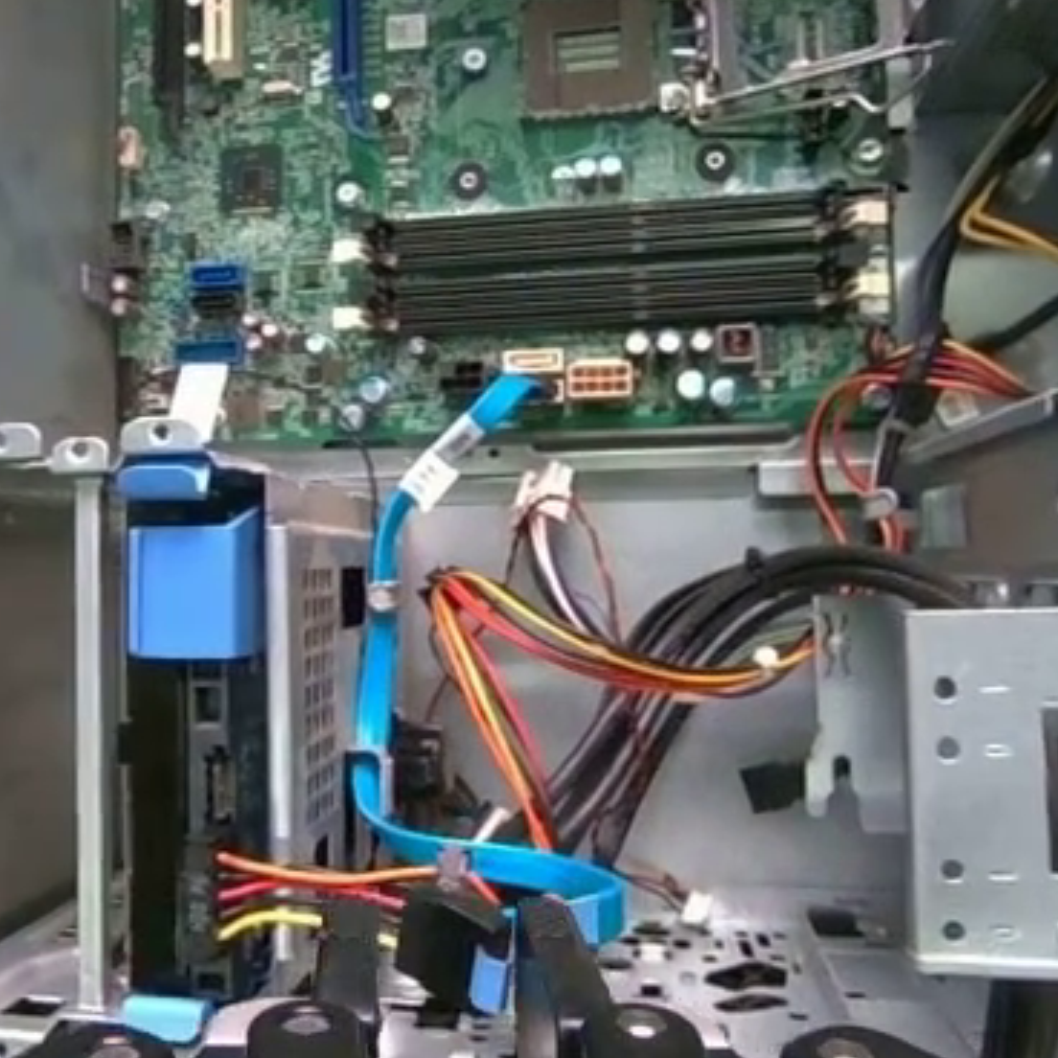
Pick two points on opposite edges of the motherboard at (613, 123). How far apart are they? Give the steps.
Real size ≈ 24.2 cm
Edge pixels: (122, 123), (886, 123)
Apparent size = 886 - 122 = 764 px
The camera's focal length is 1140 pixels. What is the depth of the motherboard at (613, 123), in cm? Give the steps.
Distance from the camera = focal length * real size / apparent size = 1140 * 24.2 / 764 = 36.1 cm
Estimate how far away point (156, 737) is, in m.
0.23
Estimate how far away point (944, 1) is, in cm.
30.2
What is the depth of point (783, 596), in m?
0.30
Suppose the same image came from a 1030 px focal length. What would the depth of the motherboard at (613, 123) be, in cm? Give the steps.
Distance from the camera = focal length * real size / apparent size = 1030 * 24.2 / 764 = 32.6 cm
